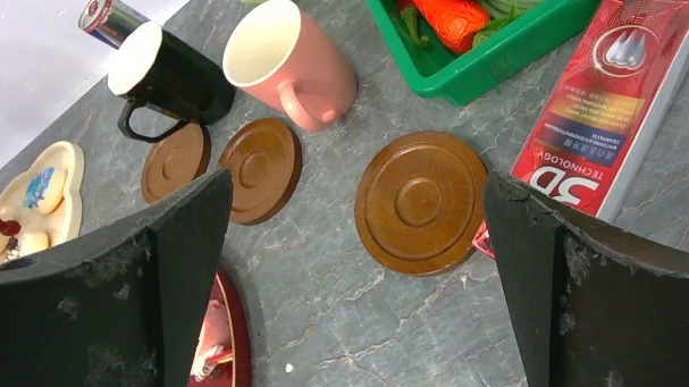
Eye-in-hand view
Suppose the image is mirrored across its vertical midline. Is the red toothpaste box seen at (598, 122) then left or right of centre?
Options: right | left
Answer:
left
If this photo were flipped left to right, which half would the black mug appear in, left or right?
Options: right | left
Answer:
right
